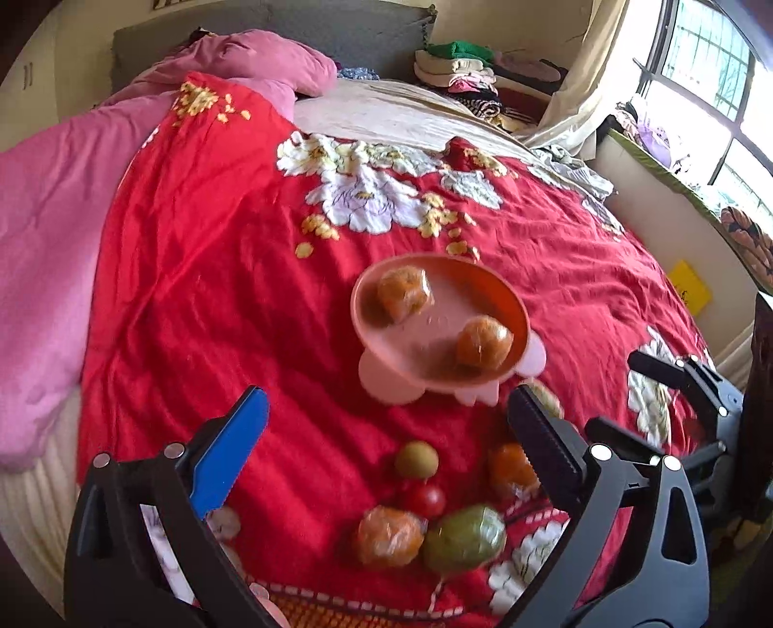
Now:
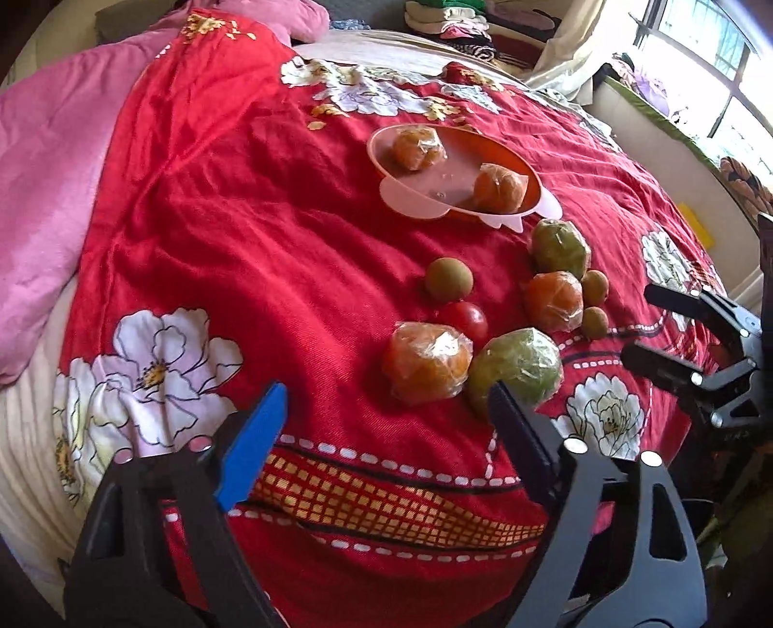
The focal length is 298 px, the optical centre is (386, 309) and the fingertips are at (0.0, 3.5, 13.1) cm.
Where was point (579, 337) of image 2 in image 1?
[534, 496]
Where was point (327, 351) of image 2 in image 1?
[307, 534]
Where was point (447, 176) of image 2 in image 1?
[433, 320]
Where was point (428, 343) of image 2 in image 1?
[384, 542]
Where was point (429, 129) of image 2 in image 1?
[417, 272]
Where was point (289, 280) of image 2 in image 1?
[275, 467]
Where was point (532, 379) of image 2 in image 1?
[471, 560]
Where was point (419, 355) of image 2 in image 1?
[376, 553]
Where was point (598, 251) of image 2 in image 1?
[578, 395]
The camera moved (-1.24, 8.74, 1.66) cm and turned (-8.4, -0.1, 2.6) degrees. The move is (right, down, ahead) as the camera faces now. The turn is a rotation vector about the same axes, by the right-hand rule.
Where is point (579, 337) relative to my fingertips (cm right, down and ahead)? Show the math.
Match in image 1: (534, 496)
Lens distortion: too large to triangulate
Estimated depth ~ 17.4 cm
Right of the camera ~ 13.3 cm
Down from the camera ~ 2.0 cm
Offset = (right, down, depth) - fingertips = (13.3, 2.0, 17.4) - (0.0, 3.5, 13.1) = (13.3, -1.5, 4.3) cm
Between the fingers? no
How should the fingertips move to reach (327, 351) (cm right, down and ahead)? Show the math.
Match in image 1: (307, 534)
Lens distortion: too large to triangulate
Estimated depth ~ 12.7 cm
Right of the camera = (x - centre x) * depth / focal length = (327 - 386) * 12.7 / 298 = -2.5 cm
Down from the camera = (y - centre y) * depth / focal length = (351 - 309) * 12.7 / 298 = 1.8 cm
Offset = (right, down, depth) - fingertips = (-2.5, 1.8, 12.7) - (0.0, 3.5, 13.1) = (-2.5, -1.7, -0.4) cm
Between the fingers? maybe
